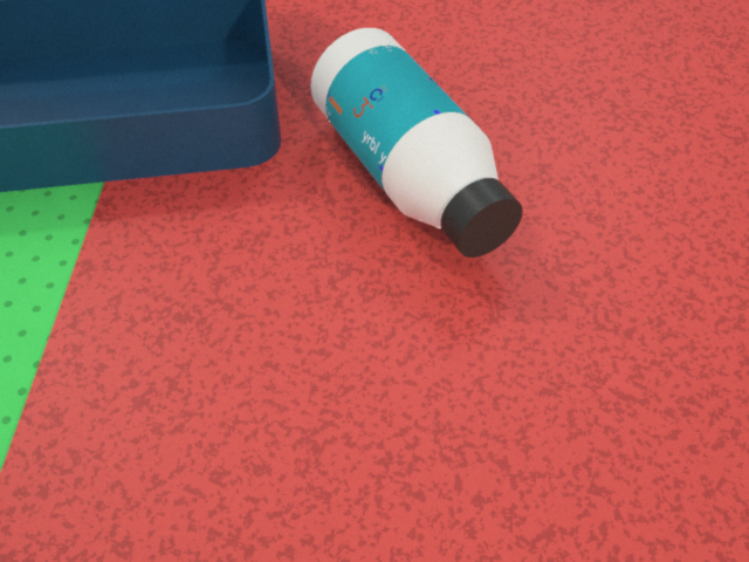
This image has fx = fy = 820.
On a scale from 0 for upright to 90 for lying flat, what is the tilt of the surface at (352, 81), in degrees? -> 51
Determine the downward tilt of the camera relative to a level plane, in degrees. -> 51
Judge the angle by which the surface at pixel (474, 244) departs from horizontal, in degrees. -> 90
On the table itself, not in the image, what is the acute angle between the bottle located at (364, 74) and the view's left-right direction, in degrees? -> 61
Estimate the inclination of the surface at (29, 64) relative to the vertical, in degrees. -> 90
